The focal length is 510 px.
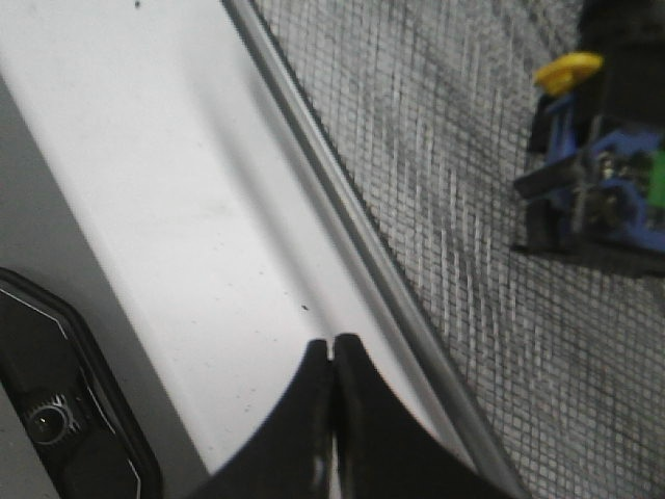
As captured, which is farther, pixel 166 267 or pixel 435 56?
pixel 435 56

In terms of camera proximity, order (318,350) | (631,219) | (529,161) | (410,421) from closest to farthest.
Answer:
(410,421) → (318,350) → (631,219) → (529,161)

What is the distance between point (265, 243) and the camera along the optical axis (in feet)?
0.677

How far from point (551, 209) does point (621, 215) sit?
3.3 cm

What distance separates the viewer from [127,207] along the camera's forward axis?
20.0 centimetres

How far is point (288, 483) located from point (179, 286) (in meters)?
0.147

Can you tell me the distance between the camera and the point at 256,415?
19.7 centimetres

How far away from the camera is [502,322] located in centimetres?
20.6

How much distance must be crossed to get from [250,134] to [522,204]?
0.117 meters

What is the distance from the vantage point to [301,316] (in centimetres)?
20.4

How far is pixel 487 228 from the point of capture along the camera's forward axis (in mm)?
212

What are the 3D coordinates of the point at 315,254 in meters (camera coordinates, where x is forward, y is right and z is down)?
(0.209, -0.006, 0.007)

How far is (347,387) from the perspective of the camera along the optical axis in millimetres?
89

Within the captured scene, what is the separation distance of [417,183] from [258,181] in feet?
0.217

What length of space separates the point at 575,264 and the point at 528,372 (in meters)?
0.046

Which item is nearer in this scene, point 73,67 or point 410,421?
point 410,421

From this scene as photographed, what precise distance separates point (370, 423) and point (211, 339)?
13.2 centimetres

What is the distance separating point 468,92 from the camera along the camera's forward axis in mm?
224

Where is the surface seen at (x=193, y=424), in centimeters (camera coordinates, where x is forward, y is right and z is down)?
(19.3, -5.1, 7.0)

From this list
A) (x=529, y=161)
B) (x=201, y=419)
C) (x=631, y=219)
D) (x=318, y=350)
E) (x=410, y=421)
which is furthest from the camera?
(x=529, y=161)

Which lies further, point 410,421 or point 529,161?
point 529,161

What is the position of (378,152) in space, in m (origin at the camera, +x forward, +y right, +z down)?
(0.215, 0.021, -0.036)

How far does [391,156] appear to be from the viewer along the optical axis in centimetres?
21.5
